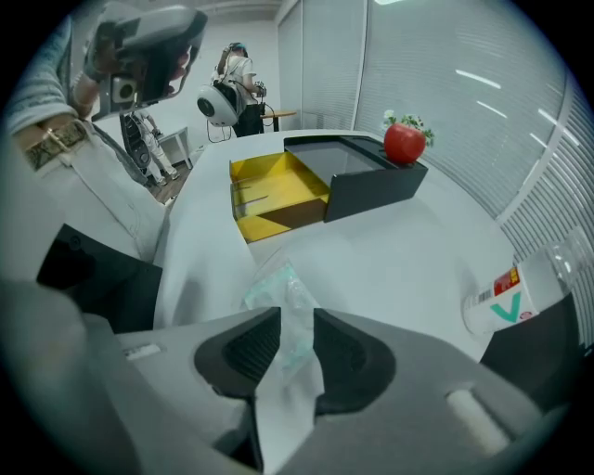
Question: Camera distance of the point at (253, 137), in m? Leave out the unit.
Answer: 0.556

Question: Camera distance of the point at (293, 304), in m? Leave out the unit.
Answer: 0.143

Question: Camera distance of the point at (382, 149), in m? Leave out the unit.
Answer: 0.262

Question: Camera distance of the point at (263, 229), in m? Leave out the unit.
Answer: 0.185

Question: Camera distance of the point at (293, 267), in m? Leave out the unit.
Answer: 0.173

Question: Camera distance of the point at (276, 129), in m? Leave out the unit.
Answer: 1.529

